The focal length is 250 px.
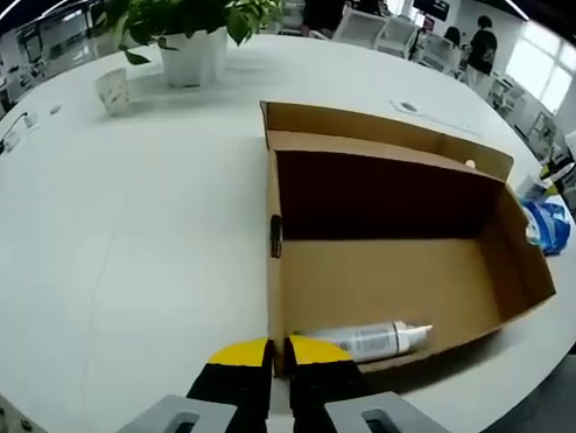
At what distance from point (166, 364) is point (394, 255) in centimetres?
24.1

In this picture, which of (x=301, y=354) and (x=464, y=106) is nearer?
(x=301, y=354)

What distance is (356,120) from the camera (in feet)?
1.054

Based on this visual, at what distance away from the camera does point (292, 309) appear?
19.6cm

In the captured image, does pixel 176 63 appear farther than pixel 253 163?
Yes

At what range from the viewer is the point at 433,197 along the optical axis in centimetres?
22.9

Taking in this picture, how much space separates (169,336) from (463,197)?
0.330 metres

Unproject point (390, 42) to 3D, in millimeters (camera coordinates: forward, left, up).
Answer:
(2035, -1128, 1917)

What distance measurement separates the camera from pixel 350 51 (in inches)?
29.16

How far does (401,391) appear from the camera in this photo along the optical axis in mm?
159

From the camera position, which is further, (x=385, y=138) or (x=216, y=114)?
(x=216, y=114)

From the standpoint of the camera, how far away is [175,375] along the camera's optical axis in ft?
0.502

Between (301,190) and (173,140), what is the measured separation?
0.756ft

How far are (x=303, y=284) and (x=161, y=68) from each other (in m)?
0.670

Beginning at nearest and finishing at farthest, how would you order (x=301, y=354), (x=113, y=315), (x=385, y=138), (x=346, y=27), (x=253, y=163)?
(x=301, y=354) < (x=113, y=315) < (x=253, y=163) < (x=385, y=138) < (x=346, y=27)

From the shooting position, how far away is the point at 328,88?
47.6 centimetres

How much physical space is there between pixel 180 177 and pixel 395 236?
260mm

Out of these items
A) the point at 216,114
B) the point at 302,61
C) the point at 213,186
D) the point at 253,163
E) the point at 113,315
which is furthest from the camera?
the point at 302,61

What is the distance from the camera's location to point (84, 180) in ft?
0.864

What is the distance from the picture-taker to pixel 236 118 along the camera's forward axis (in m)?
0.364

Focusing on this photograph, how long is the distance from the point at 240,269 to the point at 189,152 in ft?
0.606

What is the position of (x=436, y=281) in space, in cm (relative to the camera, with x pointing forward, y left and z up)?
(22.4, -16.1, -6.8)

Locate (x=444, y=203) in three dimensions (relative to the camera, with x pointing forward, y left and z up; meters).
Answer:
(0.235, -0.175, 0.016)
